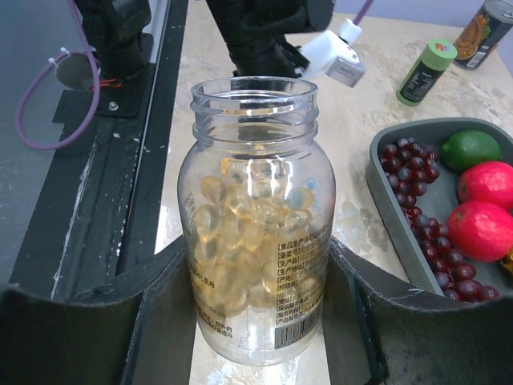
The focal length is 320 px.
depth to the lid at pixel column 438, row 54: 49.9 cm
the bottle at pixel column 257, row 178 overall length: 9.8 cm
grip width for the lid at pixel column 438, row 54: 4.7 cm
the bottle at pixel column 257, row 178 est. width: 4.8 cm
